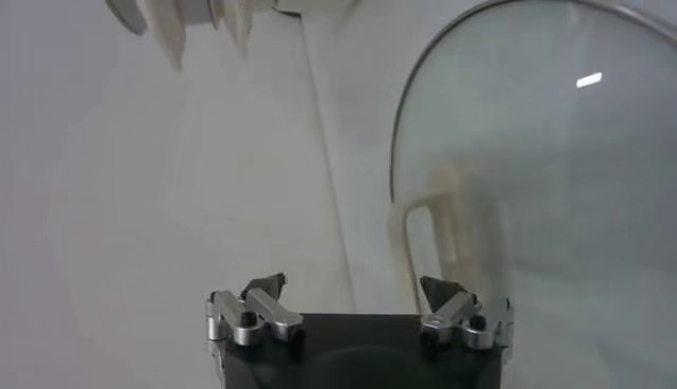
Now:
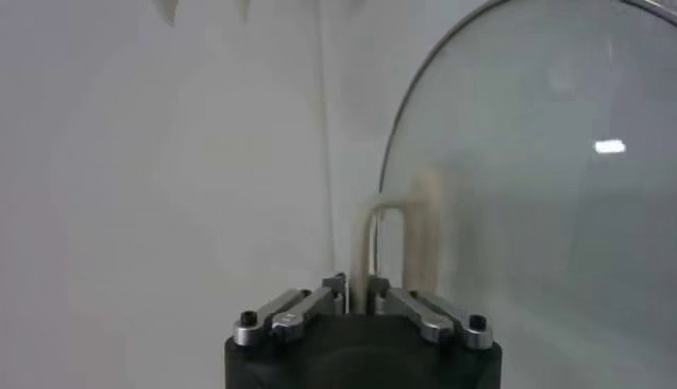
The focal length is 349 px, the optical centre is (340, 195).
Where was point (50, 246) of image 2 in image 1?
[72, 288]
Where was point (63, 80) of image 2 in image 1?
[67, 128]
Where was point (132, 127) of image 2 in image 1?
[137, 164]
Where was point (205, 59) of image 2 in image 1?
[199, 91]
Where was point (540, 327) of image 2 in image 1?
[543, 300]
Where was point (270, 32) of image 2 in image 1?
[256, 57]
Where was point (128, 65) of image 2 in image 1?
[126, 105]
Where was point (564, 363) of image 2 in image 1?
[568, 328]
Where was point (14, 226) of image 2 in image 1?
[36, 273]
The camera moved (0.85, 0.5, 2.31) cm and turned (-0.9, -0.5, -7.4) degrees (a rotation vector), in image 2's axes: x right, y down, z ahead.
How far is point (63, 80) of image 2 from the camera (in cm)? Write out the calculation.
Match in image 1: (67, 128)
Lens distortion: small
Without the rotation = (67, 128) rotated by (0.9, 0.5, 7.4) degrees = (82, 88)
Parallax in x = 82 − 63 = 19 px
Pixels from centre = 82 − 340 = -258 px
Depth = (focal length × move right − pixels from centre × move ahead) / parallax = (349 × 0.85 − (-258) × 2.31) / 19 = (296.65 − (-595.98)) / 19 = 892.63 / 19 = 47.0 cm
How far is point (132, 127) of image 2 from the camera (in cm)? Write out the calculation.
Match in image 1: (137, 164)
Lens distortion: small
Without the rotation = (137, 164) rotated by (0.9, 0.5, 7.4) degrees = (147, 133)
Parallax in x = 147 − 132 = 15 px
Pixels from centre = 147 − 340 = -193 px
Depth = (focal length × move right − pixels from centre × move ahead) / parallax = (349 × 0.85 − (-193) × 2.31) / 15 = (296.65 − (-445.83)) / 15 = 742.48 / 15 = 49.5 cm
